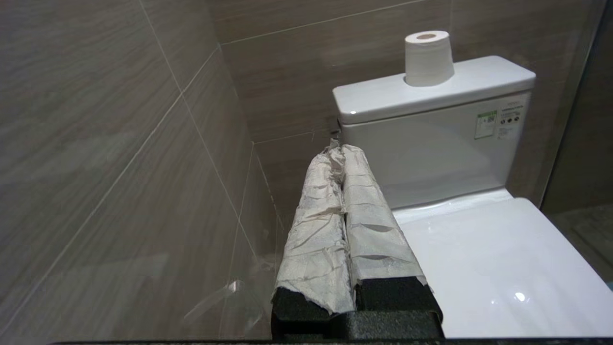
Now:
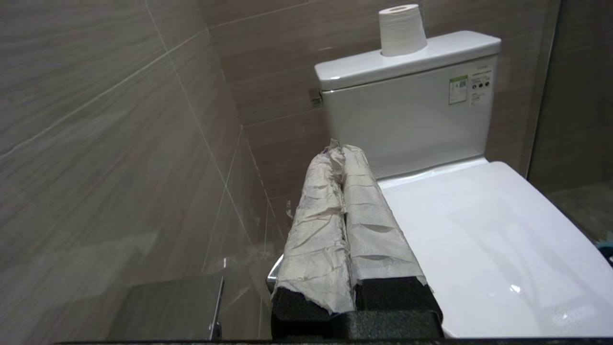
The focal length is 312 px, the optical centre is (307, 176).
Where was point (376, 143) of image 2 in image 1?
[395, 175]
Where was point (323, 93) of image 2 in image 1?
[344, 125]
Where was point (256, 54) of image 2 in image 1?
[271, 72]
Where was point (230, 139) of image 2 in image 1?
[243, 164]
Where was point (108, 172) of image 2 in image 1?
[129, 269]
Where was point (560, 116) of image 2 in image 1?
[584, 139]
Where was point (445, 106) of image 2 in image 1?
[470, 140]
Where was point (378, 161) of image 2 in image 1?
[394, 189]
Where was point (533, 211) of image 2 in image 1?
[559, 261]
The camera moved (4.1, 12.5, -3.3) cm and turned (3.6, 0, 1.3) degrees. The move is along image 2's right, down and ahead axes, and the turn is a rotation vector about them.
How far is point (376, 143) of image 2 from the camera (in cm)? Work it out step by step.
Match in image 1: (395, 175)
Lens distortion: small
With the camera's turn undone = (395, 175) rotated by (-3.6, 0, -1.3) degrees = (395, 193)
Parallax in y = 193 - 143 = 50 px
Pixels from centre = 193 - 176 = 17 px
Depth = (focal length × move down - pixels from centre × move ahead) / parallax = (312 × 12.5 - 17 × (-3.3)) / 50 = (3900 - (-56.1)) / 50 = 3956.1 / 50 = 79.1 cm
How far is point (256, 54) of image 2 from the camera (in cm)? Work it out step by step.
Match in image 1: (271, 72)
Lens distortion: small
With the camera's turn undone = (271, 72) rotated by (-3.6, 0, -1.3) degrees = (270, 94)
Parallax in y = 94 - 54 = 40 px
Pixels from centre = 94 - 176 = -82 px
Depth = (focal length × move down - pixels from centre × move ahead) / parallax = (312 × 12.5 - (-82) × (-3.3)) / 40 = (3900 - 270.6) / 40 = 3629.4 / 40 = 90.7 cm
